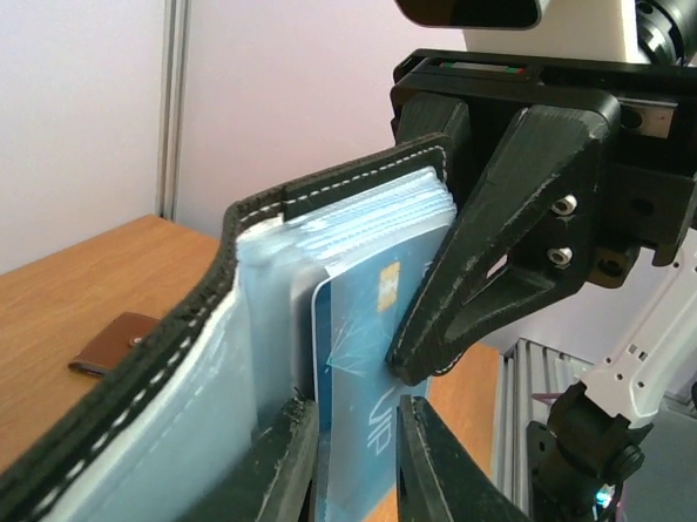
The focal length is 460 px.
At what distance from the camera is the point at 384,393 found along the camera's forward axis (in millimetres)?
126

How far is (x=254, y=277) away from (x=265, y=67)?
30.07 inches

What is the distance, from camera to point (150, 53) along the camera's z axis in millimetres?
759

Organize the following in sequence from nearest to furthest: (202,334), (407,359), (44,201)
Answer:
(202,334) → (407,359) → (44,201)

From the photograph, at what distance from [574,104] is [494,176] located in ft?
0.09

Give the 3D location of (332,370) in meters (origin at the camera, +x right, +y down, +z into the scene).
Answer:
(-0.004, 0.025, 0.104)

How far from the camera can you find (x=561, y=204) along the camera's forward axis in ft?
0.43

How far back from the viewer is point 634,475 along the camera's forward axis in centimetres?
57.5

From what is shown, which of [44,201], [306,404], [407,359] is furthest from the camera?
[44,201]

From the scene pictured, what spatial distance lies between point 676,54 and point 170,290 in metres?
0.68

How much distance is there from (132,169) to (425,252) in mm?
822

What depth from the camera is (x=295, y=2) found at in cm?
70.9

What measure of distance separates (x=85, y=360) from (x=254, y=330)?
538mm

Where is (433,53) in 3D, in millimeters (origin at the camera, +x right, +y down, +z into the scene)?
(31, -76, 166)

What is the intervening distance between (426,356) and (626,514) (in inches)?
22.31

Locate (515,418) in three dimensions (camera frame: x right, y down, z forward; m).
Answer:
(0.231, 0.218, 0.630)

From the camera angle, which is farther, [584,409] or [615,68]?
[584,409]

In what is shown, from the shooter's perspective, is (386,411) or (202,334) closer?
(202,334)

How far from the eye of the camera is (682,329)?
1.321 feet

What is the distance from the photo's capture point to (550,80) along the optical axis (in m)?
0.14

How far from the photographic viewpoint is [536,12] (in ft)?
0.37

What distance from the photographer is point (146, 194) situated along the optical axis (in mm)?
872
